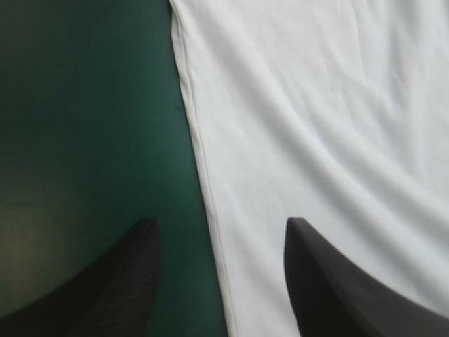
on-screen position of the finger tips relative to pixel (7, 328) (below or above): Above
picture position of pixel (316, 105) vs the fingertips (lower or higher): Higher
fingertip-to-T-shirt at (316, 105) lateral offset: 6 cm to the right
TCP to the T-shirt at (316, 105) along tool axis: 13 cm
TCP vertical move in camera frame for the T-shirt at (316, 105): Up
